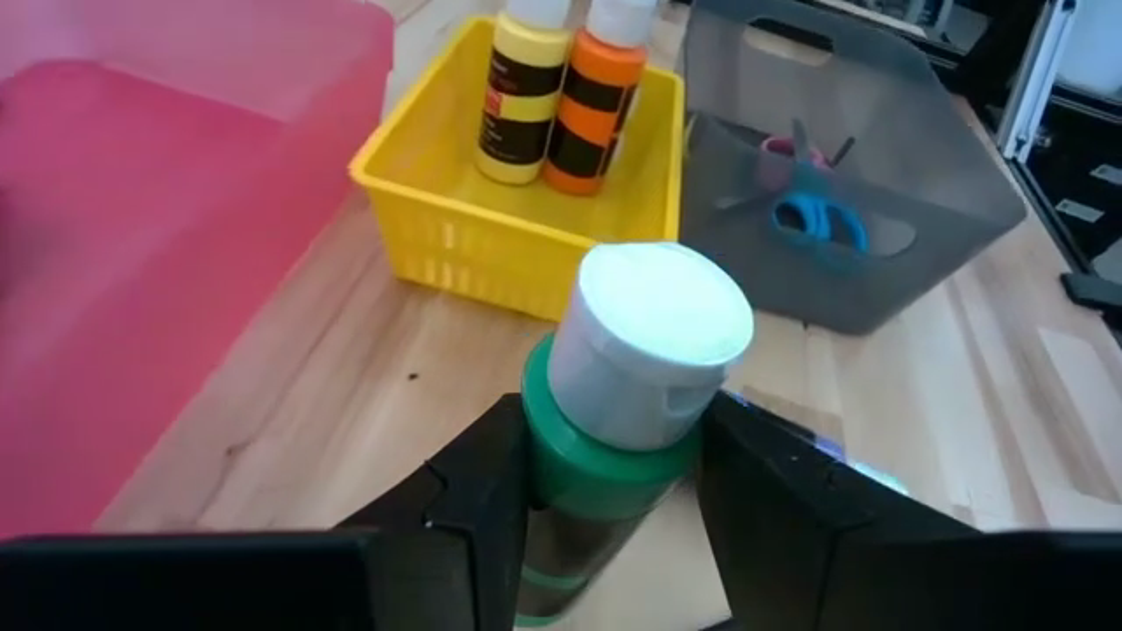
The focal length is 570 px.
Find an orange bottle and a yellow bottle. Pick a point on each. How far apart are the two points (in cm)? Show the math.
Orange bottle: pixel (609, 42), depth ≈ 23.9 cm
Yellow bottle: pixel (532, 35), depth ≈ 23.7 cm
Offset in the image plane ≈ 3.3 cm
Depth offset = 23.9 - 23.7 = 0.2 cm
Total distance = √(offset in the image plane² + depth offset²) = √(3.3² + 0.2²) = 3.3 cm
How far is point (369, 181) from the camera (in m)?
0.186
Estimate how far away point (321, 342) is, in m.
0.209
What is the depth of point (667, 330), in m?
0.076
